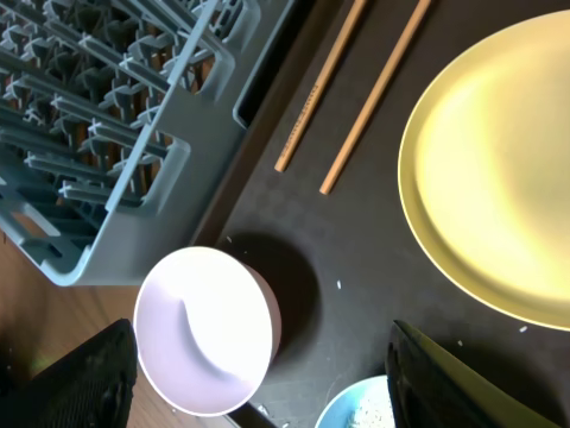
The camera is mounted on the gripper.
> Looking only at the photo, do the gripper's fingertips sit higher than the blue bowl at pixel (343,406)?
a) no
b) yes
b
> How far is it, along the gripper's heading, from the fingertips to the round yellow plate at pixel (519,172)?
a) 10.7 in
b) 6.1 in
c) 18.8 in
b
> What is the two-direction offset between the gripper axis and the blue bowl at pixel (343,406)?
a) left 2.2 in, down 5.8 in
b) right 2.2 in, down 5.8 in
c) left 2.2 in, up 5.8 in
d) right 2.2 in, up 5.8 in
b
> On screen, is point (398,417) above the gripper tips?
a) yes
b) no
b
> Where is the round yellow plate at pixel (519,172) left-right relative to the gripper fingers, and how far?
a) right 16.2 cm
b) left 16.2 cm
a
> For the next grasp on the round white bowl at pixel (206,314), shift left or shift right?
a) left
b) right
a
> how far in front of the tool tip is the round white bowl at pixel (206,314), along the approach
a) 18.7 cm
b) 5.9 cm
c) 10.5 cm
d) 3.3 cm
a
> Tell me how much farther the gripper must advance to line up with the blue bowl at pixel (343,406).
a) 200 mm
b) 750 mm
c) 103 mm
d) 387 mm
c
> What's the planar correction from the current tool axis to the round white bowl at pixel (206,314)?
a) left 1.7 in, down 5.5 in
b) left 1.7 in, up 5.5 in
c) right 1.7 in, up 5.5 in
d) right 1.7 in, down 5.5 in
a
